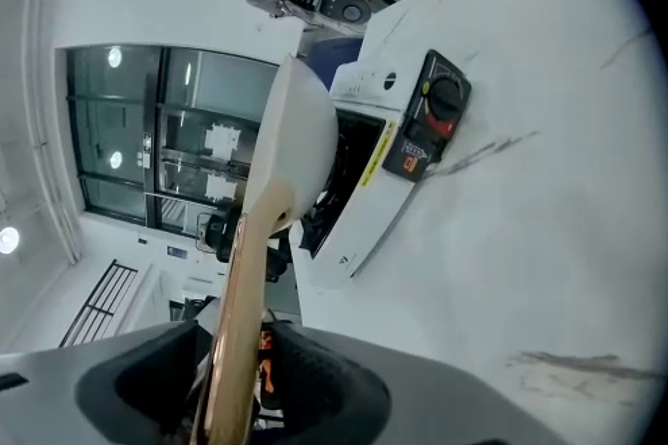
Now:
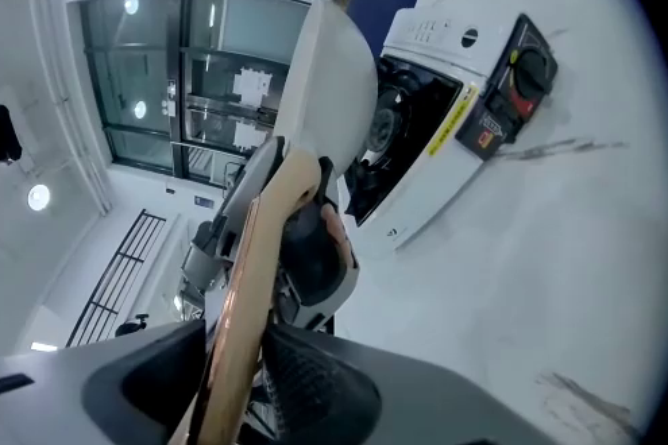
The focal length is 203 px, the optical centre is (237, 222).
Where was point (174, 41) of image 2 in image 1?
[151, 96]
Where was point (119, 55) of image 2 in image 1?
[99, 106]
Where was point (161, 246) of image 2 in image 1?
[132, 298]
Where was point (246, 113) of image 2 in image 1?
[217, 166]
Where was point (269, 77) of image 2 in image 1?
[238, 133]
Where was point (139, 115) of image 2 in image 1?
[115, 165]
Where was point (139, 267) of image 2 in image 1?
[109, 321]
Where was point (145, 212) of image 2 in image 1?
[116, 262]
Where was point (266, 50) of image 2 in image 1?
[235, 108]
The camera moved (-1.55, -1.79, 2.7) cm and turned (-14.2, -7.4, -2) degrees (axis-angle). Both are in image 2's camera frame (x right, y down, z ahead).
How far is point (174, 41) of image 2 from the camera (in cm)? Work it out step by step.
Same point in image 1: (151, 96)
Lens distortion: too large to triangulate
Depth by eye ≈ 226.3 cm
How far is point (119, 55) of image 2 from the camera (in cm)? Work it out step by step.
Same point in image 1: (99, 106)
Lens distortion: too large to triangulate
Depth by eye ≈ 257.5 cm
